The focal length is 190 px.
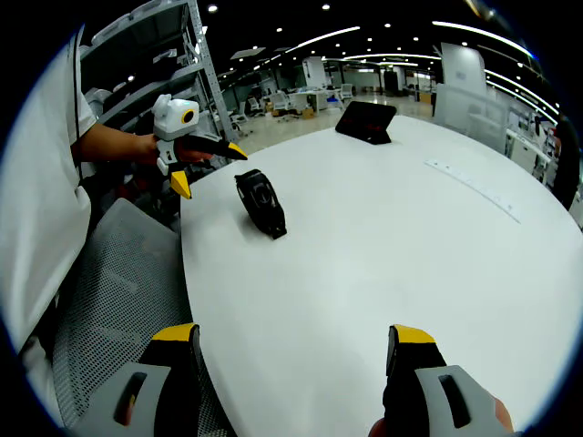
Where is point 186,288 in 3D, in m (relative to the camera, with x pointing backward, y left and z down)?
(-0.286, 0.186, 0.099)

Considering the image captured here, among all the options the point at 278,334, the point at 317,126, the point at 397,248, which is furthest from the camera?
the point at 317,126

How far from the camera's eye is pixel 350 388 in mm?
126

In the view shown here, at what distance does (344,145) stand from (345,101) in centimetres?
517.9

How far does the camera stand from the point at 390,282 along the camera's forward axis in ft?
0.653

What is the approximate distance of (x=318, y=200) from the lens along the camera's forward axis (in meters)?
0.338

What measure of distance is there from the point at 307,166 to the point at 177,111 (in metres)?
0.318

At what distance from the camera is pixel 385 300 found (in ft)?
0.606

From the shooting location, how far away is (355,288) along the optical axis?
0.672ft

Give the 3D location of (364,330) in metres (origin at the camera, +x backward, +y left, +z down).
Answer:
(-0.167, -0.071, 0.101)

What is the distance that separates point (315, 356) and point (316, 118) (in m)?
4.302

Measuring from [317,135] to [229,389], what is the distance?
0.729 m

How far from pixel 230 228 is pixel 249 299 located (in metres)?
0.148

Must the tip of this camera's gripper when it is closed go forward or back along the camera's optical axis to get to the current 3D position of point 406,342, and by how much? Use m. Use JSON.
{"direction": "back", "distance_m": 0.047}

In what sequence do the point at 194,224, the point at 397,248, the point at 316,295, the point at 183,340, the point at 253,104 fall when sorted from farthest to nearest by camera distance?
the point at 253,104, the point at 194,224, the point at 397,248, the point at 316,295, the point at 183,340

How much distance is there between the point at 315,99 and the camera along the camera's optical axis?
12.129 feet

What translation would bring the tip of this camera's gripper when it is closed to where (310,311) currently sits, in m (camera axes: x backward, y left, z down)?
(-0.069, -0.013, 0.025)

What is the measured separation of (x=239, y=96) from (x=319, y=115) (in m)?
2.482

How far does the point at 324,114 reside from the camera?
3867 mm

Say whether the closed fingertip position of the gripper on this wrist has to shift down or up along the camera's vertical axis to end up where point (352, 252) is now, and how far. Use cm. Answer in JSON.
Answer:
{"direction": "up", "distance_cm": 3.3}

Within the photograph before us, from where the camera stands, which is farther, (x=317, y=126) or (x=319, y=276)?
(x=317, y=126)

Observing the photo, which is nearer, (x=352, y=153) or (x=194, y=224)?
(x=194, y=224)

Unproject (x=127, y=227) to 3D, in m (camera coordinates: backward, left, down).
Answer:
(-0.233, 0.276, -0.006)

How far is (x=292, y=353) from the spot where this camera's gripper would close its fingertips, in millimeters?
70

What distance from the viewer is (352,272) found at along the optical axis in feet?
0.723

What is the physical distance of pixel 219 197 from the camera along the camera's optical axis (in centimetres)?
41.8

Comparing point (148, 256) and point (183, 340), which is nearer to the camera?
point (183, 340)
